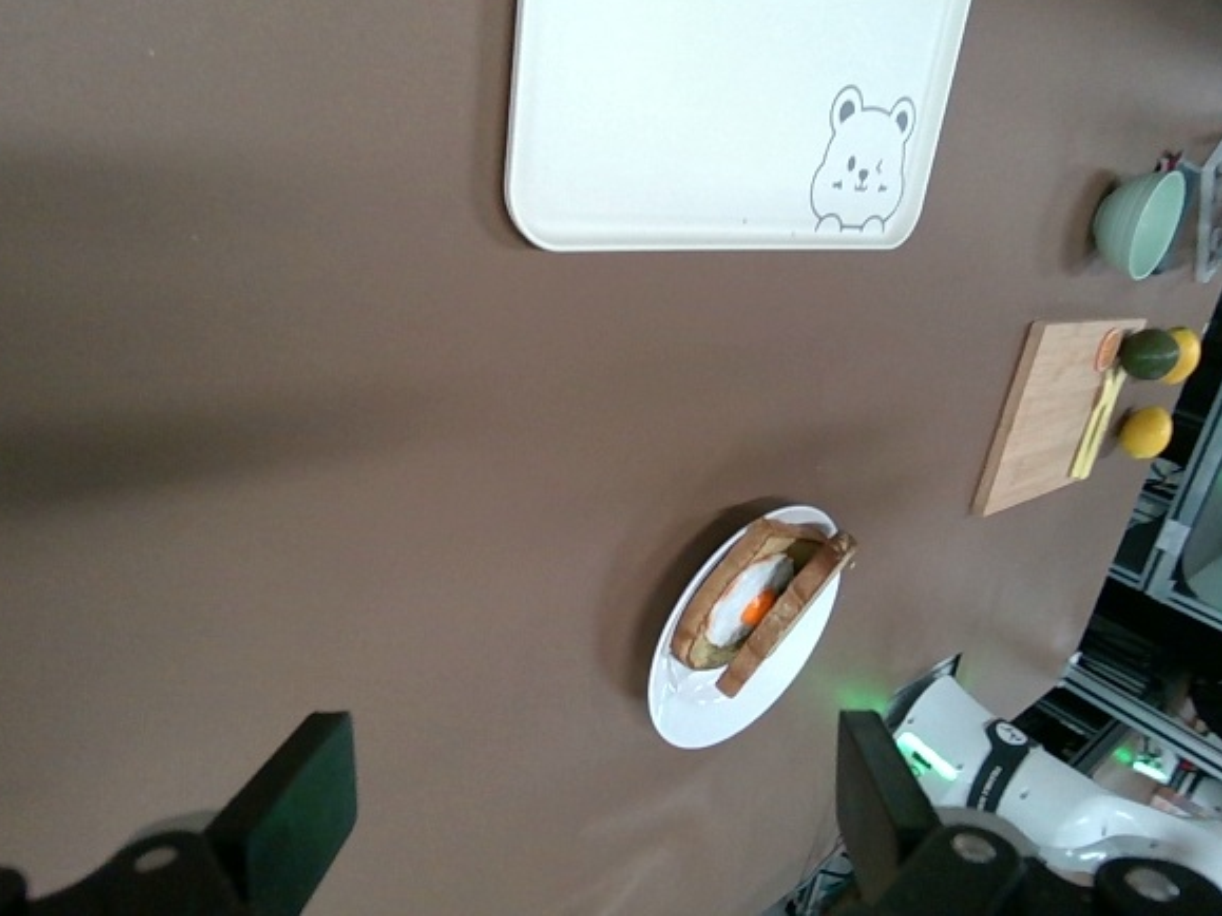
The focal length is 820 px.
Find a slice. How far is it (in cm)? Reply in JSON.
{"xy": [834, 558], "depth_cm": 61.2}
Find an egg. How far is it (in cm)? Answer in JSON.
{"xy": [758, 587], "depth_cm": 62.0}
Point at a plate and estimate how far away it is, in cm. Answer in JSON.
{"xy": [693, 716], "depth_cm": 67.7}
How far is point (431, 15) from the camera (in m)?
0.361
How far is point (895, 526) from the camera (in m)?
0.861
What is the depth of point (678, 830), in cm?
78.4
